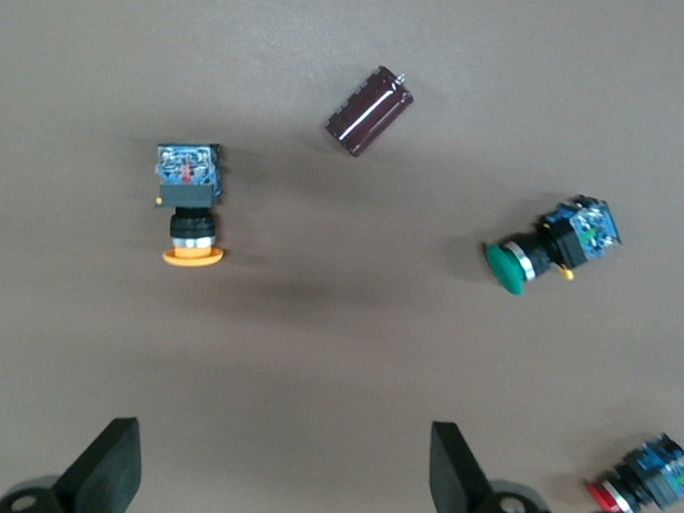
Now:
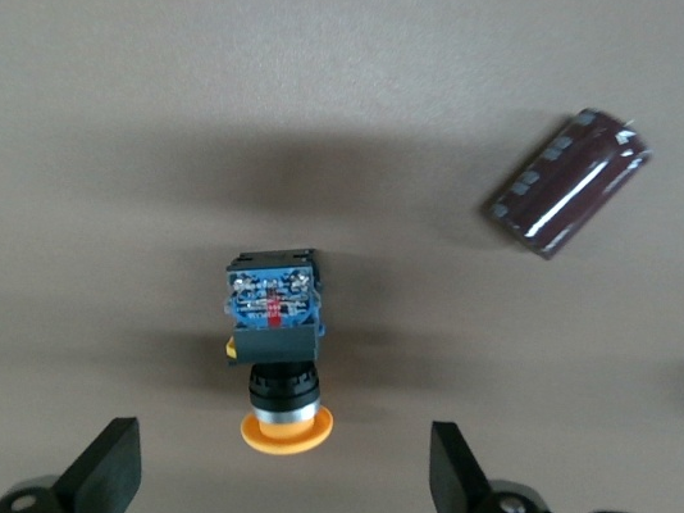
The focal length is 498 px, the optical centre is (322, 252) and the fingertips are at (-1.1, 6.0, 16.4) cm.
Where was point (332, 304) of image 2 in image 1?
[228, 181]
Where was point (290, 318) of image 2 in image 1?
[195, 178]
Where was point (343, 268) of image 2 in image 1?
[235, 158]
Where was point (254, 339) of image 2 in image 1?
[173, 190]
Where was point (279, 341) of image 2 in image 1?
[188, 193]
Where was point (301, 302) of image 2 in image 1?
[203, 168]
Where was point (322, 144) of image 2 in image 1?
[225, 75]
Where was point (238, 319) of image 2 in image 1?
[163, 177]
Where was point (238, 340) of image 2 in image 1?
[163, 191]
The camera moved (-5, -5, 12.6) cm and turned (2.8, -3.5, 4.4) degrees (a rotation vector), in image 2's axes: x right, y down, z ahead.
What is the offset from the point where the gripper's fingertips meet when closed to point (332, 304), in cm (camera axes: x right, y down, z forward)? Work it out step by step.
Same point in image 1: (228, 181)
Lens distortion: small
Corrected for the turn = (228, 181) rotated by (-2.8, 3.5, -4.4) degrees = (255, 212)
Shift in y = 212 - 304 = -92 px
Pixels from centre = 212 - 252 = -40 px
Depth = (focal length * move down - pixels from centre * move ahead) / shift = (498 * (-5) - (-40) * 12.6) / (-92) = (-2490 - (-504)) / (-92) = -1986 / (-92) = 21.6 cm
Right of the camera = (x - centre x) * depth / focal length = (332 - 322) * 21.6 / 498 = 0.4 cm
Down from the camera = (y - centre y) * depth / focal length = (304 - 252) * 21.6 / 498 = 2.3 cm
Offset = (right, down, depth) - fingertips = (0.4, 2.3, 21.6) - (-1.1, 6.0, 16.4) = (1.5, -3.7, 5.2) cm
If I closed now, would that point be between the fingertips? no
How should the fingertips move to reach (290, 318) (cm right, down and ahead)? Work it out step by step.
Same point in image 1: (195, 178)
Lens distortion: small
Corrected for the turn = (195, 178) rotated by (-2.8, 3.5, -4.4) degrees = (223, 212)
Shift in y = 212 - 318 = -106 px
Pixels from centre = 212 - 252 = -40 px
Depth = (focal length * move down - pixels from centre * move ahead) / shift = (498 * (-5) - (-40) * 12.6) / (-106) = (-2490 - (-504)) / (-106) = -1986 / (-106) = 18.7 cm
Right of the camera = (x - centre x) * depth / focal length = (290 - 322) * 18.7 / 498 = -1.2 cm
Down from the camera = (y - centre y) * depth / focal length = (318 - 252) * 18.7 / 498 = 2.5 cm
Offset = (right, down, depth) - fingertips = (-1.2, 2.5, 18.7) - (-1.1, 6.0, 16.4) = (-0.1, -3.5, 2.3) cm
If I closed now, would that point be between the fingertips? no
